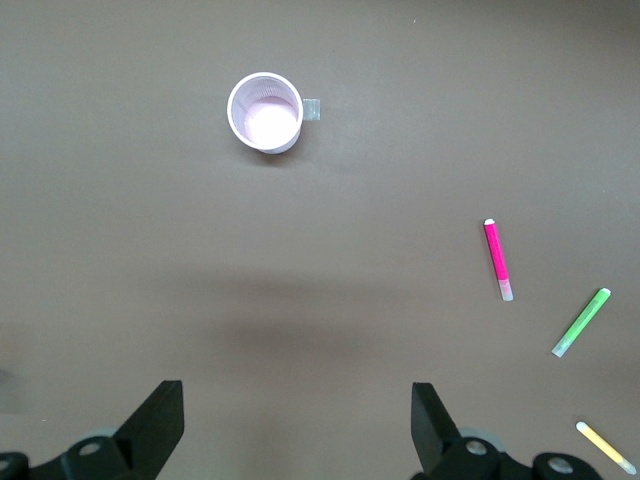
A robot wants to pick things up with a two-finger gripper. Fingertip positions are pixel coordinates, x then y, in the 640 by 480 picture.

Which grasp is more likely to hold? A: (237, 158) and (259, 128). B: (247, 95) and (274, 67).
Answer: A

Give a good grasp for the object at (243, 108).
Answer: [[285, 104], [305, 93]]

